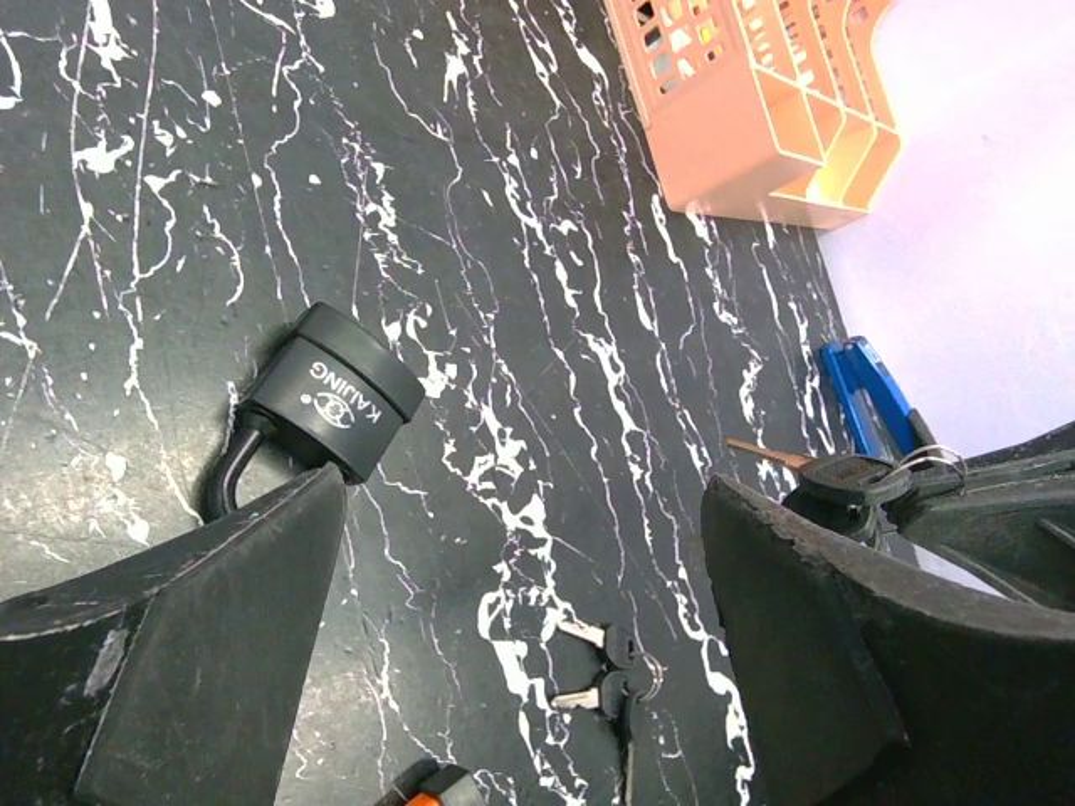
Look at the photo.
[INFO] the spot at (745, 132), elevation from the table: 7 cm.
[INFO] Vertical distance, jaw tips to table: 13 cm.
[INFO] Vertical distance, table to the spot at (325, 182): 0 cm.
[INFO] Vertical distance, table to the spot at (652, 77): 2 cm.
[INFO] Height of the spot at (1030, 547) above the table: 20 cm.
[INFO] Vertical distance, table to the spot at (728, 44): 8 cm.
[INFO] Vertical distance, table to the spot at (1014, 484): 20 cm.
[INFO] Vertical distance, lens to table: 24 cm.
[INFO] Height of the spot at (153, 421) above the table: 0 cm.
